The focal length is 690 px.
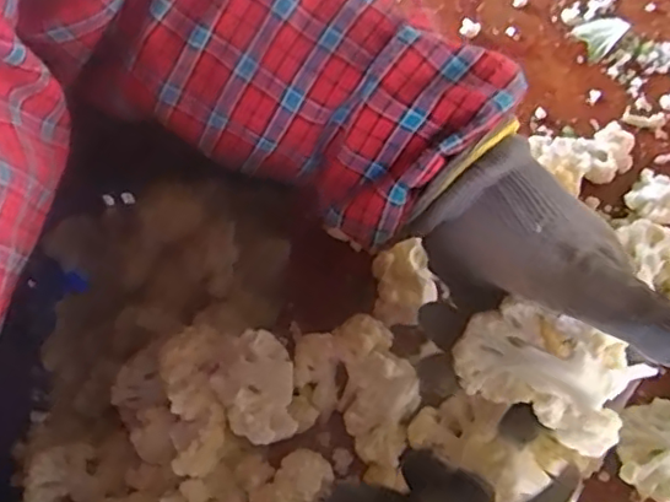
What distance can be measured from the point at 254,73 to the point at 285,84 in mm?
14

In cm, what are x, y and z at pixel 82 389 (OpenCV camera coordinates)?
(-16.9, 9.3, 45.3)

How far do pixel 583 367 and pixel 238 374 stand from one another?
17.4cm

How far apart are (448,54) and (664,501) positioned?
0.24 metres

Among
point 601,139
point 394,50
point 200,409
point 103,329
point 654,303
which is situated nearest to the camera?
point 654,303

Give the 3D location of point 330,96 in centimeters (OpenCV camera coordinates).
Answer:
(-0.2, -6.2, 27.8)

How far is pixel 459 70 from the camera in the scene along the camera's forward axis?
274mm

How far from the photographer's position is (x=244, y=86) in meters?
0.29

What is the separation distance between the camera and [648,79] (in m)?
0.46

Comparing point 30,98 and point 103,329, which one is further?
point 103,329

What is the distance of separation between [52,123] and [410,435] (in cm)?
22.9

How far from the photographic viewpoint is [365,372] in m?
0.35

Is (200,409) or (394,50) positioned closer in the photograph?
(394,50)

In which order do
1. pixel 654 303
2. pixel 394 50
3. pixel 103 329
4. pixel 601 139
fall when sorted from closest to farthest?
pixel 654 303 < pixel 394 50 < pixel 601 139 < pixel 103 329

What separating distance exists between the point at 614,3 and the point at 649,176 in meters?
0.14

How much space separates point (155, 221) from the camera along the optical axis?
18.71 inches

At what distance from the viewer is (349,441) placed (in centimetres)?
36.4

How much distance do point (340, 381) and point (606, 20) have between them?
0.30m

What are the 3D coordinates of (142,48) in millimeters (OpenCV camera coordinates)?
(-80, -84, 283)

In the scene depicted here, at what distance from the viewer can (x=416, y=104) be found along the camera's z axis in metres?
0.27

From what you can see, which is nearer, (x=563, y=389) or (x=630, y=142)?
(x=563, y=389)

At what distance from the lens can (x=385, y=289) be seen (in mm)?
377

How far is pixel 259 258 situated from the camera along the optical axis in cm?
46.9
